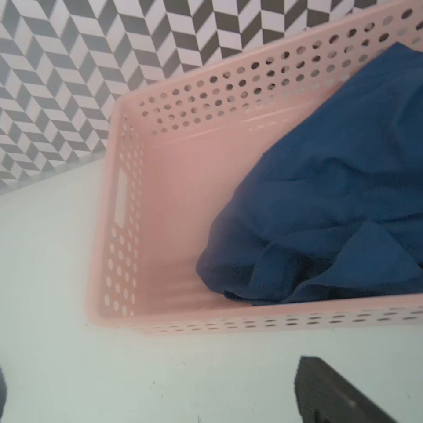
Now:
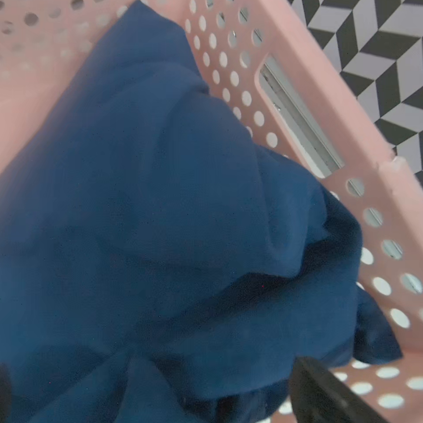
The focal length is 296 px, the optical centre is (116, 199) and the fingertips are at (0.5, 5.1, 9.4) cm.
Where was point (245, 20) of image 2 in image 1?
out of view
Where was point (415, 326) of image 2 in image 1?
out of view
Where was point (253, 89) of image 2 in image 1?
out of view
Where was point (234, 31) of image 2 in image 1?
out of view
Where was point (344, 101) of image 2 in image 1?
out of view
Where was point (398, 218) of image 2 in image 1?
out of view
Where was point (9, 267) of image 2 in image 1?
[278, 185]
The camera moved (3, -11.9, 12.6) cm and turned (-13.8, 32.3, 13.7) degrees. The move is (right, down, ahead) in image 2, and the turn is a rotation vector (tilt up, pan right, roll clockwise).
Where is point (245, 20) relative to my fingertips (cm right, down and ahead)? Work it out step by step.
Same point in image 1: out of view, so can't triangulate
Depth: about 16.9 cm
Right of the camera: about 7.4 cm
Down from the camera: about -9.6 cm
Offset = (right, down, depth) - fingertips = (7.4, -9.6, 16.9) - (0.5, 5.1, 9.4) = (6.9, -14.7, 7.5) cm
Between the fingers? no
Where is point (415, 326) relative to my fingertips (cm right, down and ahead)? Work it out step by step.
Same point in image 1: out of view, so can't triangulate
Depth: about 13.2 cm
Right of the camera: about 13.4 cm
Down from the camera: about 5.3 cm
Offset = (right, down, depth) - fingertips = (13.4, 5.3, 13.2) - (0.5, 5.1, 9.4) = (12.9, 0.2, 3.8) cm
Between the fingers? no
